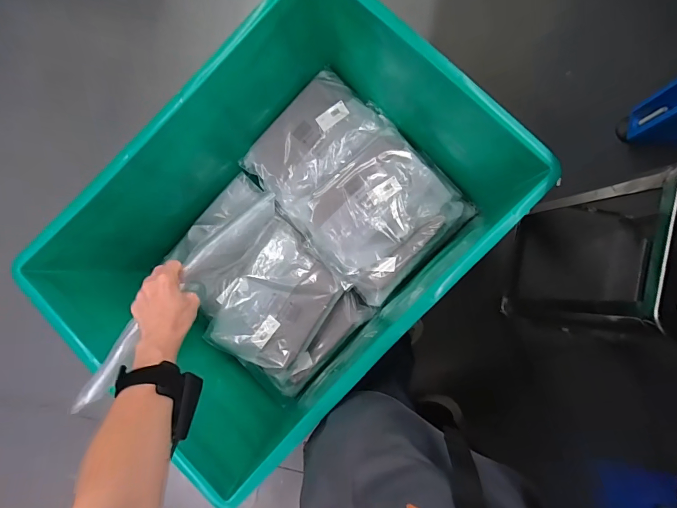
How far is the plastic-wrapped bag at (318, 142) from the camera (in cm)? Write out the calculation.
Endpoints: (354, 92), (265, 189)
True span ~ 35.9 cm
Span in the image = sqrt((354 - 265)**2 + (189 - 92)**2) = 132 px
Focal length ~ 370 px
Depth = focal length * true span / span in the image = 370 * 35.9 / 132 = 100.6 cm
